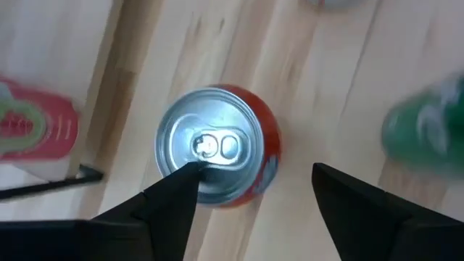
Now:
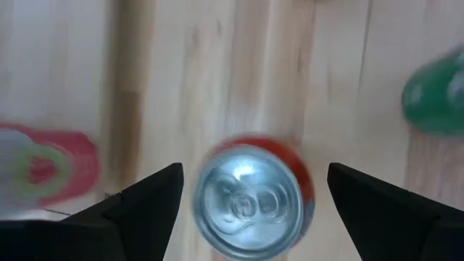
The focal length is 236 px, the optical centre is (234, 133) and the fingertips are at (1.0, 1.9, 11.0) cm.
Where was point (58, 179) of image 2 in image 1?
[30, 137]
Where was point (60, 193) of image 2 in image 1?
[31, 152]
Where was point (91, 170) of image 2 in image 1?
[70, 136]
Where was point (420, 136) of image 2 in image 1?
[393, 166]
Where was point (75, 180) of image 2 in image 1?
[49, 143]
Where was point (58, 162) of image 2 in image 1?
[34, 121]
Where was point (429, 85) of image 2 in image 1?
[404, 115]
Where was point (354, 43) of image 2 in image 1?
[348, 62]
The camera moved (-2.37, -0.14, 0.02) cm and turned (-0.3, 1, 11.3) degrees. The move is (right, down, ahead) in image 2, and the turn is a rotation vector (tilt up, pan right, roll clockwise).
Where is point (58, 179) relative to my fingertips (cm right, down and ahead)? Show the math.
Same point in image 1: (30, 137)
Lens distortion: small
Without the rotation = (30, 137) rotated by (0.3, -1, -11.3) degrees = (28, 177)
Disparity in x = 28 - 58 = -30 px
Pixels from centre = 28 - 234 = -206 px
Depth = (focal length · move right - pixels from centre · move ahead) / disparity = (236 · (-2.37) - (-206) · 0.02) / (-30) = (-559.32 - (-4.12)) / (-30) = -555.2 / (-30) = 18.5 cm
Right of the camera ≈ -14.0 cm
Down from the camera ≈ 3.7 cm
From the fingertips = (right, down, depth) - fingertips = (-14.0, 3.7, 18.5) - (1.0, 1.9, 11.0) = (-15.0, 1.8, 7.5) cm
Is that point where the fingertips would close? no
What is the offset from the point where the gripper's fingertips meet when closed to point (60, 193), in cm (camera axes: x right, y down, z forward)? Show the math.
Same point in image 1: (31, 152)
Lens distortion: small
Without the rotation = (31, 152) rotated by (0.3, -1, -11.3) degrees = (32, 191)
Disparity in x = 32 - 60 = -28 px
Pixels from centre = 32 - 234 = -202 px
Depth = (focal length · move right - pixels from centre · move ahead) / disparity = (236 · (-2.37) - (-202) · 0.02) / (-28) = (-559.32 - (-4.04)) / (-28) = -555.28 / (-28) = 19.8 cm
Right of the camera ≈ -14.8 cm
Down from the camera ≈ 5.1 cm
From the fingertips = (right, down, depth) - fingertips = (-14.8, 5.1, 19.8) - (1.0, 1.9, 11.0) = (-15.8, 3.2, 8.8) cm
Is that point where the fingertips would close? no
